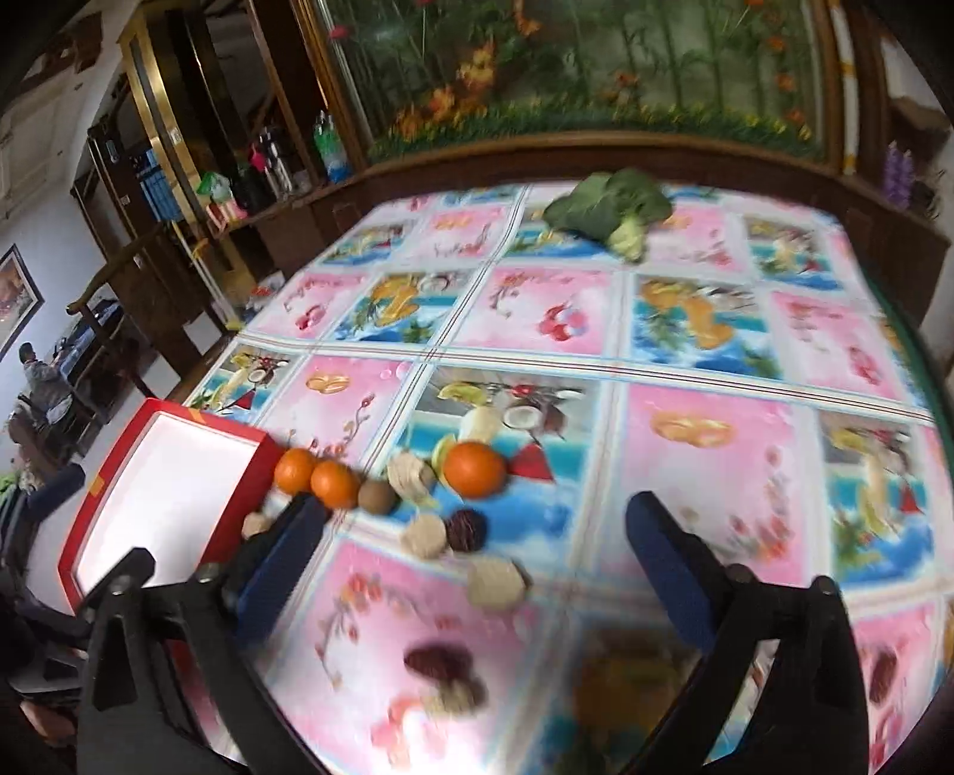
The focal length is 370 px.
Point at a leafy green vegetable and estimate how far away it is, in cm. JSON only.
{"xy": [609, 209], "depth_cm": 31.3}
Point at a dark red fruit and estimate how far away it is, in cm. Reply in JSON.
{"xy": [467, 529], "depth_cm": 17.8}
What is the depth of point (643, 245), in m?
0.312
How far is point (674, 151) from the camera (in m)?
0.811
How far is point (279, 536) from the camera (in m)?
0.081
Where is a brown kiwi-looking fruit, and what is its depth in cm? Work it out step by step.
Pixel: (377, 495)
Opposite edges: (360, 486), (395, 508)
Apparent span = √((395 − 360)² + (508 − 486)²) = 41 px
Real span ≈ 2.4 cm
Depth = focal length × real span ÷ apparent span = 370 × 2.4 ÷ 41 = 21.7 cm
